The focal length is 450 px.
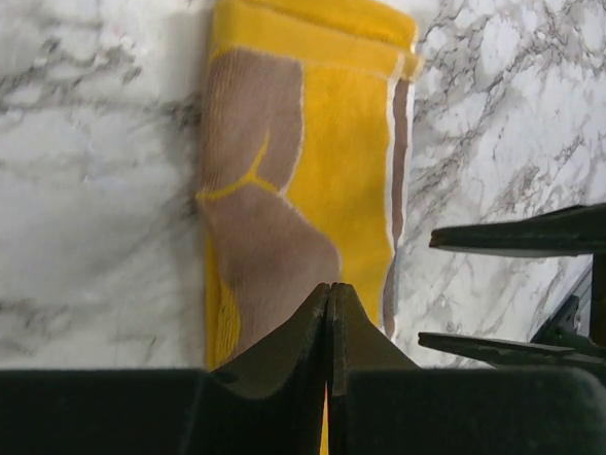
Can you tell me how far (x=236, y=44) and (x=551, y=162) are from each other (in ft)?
1.331

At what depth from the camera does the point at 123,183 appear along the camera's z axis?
17.1 centimetres

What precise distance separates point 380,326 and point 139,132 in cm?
17.3

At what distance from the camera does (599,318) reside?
16.7 cm

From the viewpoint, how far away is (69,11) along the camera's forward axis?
0.151 metres

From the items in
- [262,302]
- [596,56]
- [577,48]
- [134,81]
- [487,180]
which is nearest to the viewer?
[134,81]

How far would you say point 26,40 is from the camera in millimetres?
145

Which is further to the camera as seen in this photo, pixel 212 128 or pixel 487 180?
pixel 487 180

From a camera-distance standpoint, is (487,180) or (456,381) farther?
(487,180)

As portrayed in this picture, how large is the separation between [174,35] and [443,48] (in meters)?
0.189

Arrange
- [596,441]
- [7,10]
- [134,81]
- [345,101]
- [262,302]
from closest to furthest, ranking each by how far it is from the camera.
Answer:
[596,441] < [7,10] < [134,81] < [262,302] < [345,101]

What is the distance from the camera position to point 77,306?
167 millimetres

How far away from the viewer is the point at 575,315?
1.931 feet

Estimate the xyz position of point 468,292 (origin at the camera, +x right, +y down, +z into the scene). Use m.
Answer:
(0.143, 0.056, 0.370)

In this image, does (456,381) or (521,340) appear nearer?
(456,381)

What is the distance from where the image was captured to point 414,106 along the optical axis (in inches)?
10.95

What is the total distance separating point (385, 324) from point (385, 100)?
0.442 ft

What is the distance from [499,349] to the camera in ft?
0.471

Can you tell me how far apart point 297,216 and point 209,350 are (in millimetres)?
71

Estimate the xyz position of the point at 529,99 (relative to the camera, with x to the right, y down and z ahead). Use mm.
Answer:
(209, -119, 392)

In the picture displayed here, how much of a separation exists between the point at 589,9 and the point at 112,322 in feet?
1.825

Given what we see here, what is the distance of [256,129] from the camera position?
0.613 ft

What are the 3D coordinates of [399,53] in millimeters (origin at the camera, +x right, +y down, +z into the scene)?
(53, -94, 238)
